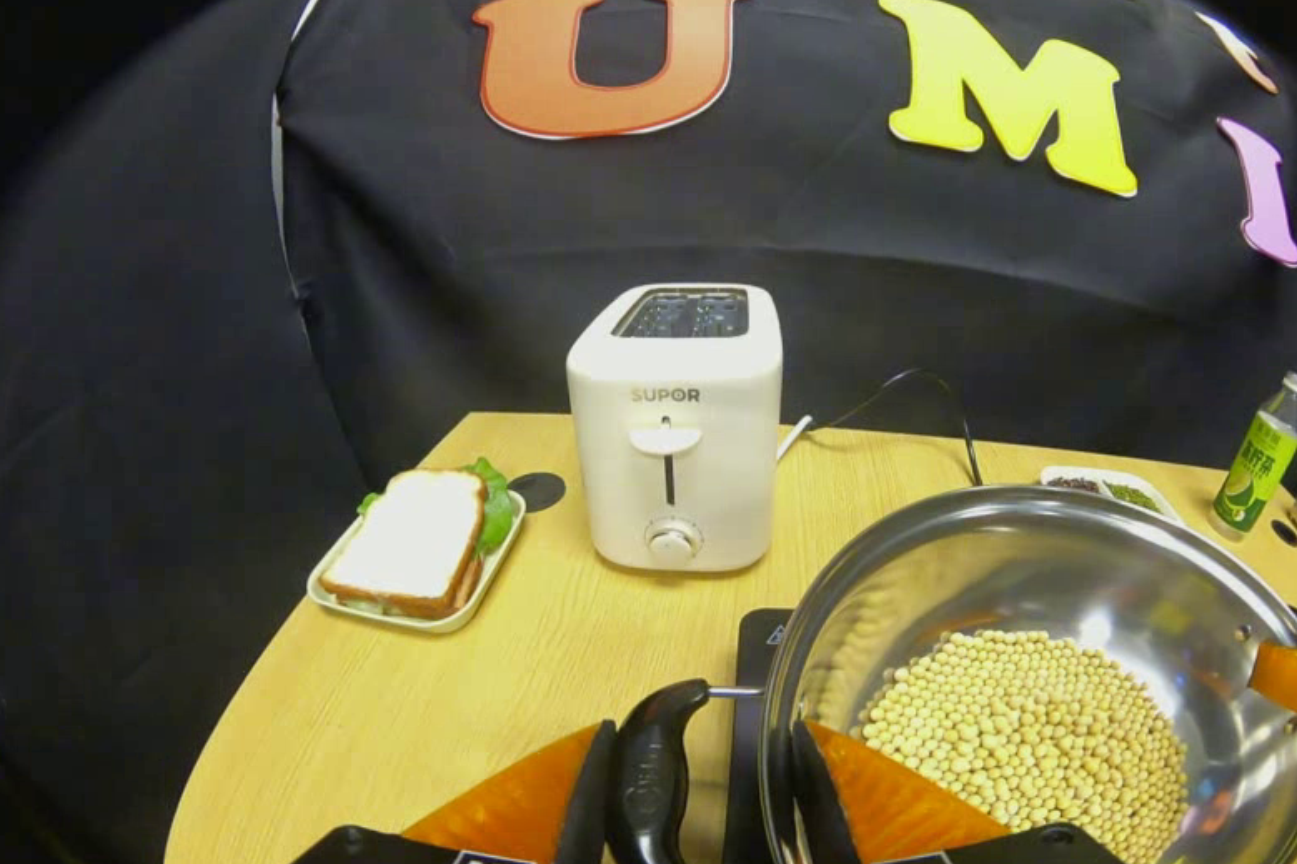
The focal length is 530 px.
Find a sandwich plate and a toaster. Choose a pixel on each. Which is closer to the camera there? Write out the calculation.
Sandwich plate: at (358, 610), depth: about 27.2 cm
Toaster: at (676, 360), depth: about 22.9 cm
Depths: 22.9 < 27.2
Closer: toaster
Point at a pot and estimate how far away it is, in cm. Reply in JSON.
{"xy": [1016, 560], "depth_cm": 21.5}
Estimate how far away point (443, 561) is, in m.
0.281
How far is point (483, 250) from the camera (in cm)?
44.6
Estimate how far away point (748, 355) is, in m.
0.234
